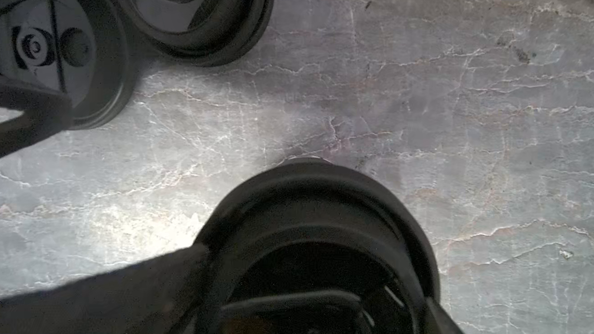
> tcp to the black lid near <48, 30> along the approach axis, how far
11.5 cm ahead.
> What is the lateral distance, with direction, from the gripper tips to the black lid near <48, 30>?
Should be 14.1 cm left.
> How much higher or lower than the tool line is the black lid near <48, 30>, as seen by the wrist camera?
Approximately 6.6 cm up.
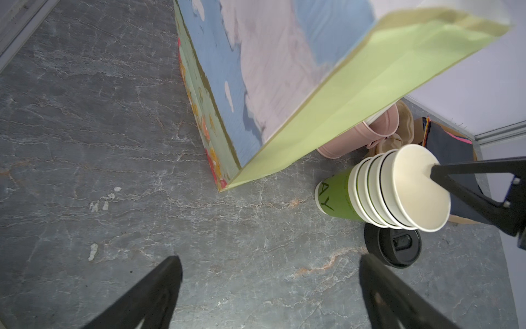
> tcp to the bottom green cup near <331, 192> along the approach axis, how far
17.7 cm ahead.
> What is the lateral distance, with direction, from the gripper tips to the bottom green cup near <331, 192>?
Should be 10.5 cm right.
